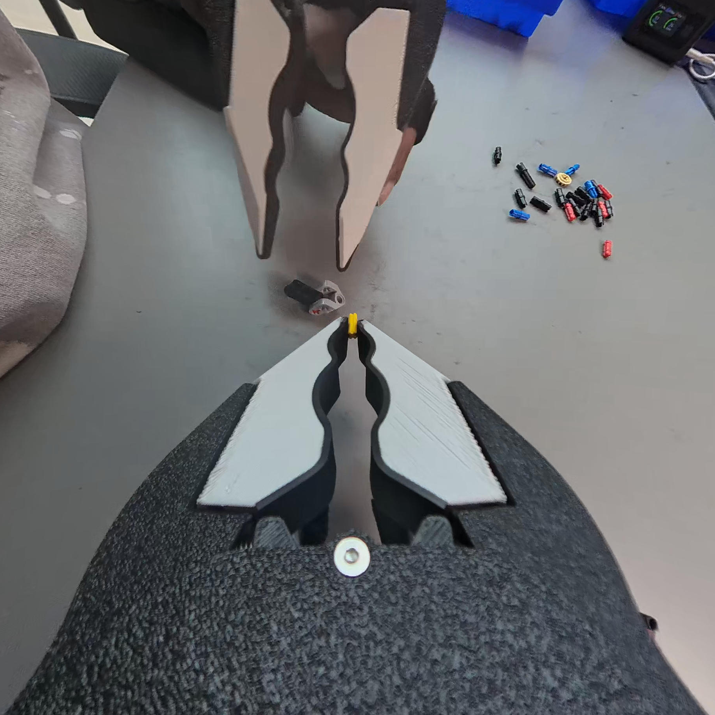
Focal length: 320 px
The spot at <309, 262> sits 19.7 centimeters from the camera.
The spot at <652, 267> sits 24.7 centimeters from the camera.
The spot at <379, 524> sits 15.0 centimeters from the camera.
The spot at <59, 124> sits 19.0 centimeters from the camera.
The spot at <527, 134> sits 28.4 centimeters from the camera.
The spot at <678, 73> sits 37.8 centimeters from the camera.
